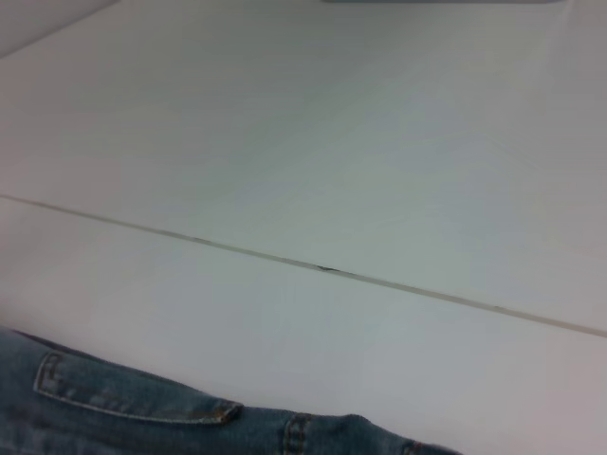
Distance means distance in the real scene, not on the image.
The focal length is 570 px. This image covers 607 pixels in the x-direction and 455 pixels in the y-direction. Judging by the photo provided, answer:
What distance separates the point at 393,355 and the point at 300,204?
17.7cm

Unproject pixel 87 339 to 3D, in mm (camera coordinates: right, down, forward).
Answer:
(-145, 73, 381)

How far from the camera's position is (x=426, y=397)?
310 millimetres

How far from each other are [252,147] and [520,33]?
0.38 meters

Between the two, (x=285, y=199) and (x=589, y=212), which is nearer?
(x=589, y=212)

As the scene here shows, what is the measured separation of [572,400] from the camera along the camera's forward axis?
0.30 metres

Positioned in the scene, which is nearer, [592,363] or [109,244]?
[592,363]

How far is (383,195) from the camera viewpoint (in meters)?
0.47

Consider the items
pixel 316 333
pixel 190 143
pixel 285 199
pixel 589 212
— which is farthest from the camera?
pixel 190 143

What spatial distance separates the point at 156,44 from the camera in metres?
0.87

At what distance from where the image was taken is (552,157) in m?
0.48

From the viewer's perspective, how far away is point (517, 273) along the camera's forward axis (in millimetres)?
376

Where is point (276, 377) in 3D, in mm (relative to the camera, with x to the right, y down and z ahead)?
(-19, 86, 334)

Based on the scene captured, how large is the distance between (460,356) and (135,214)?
0.30 m

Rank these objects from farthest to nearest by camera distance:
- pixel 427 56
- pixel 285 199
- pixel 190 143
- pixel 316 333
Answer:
pixel 427 56, pixel 190 143, pixel 285 199, pixel 316 333

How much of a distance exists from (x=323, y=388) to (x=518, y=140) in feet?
1.00

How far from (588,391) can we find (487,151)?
0.25 meters

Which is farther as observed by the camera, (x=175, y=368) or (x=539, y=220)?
(x=539, y=220)

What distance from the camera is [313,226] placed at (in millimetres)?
448

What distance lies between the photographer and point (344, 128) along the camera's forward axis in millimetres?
573

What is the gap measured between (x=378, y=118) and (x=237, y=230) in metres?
0.21

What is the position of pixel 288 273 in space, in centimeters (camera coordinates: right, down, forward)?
(-1.4, 3.1, 40.7)

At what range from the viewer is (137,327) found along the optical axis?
0.38m
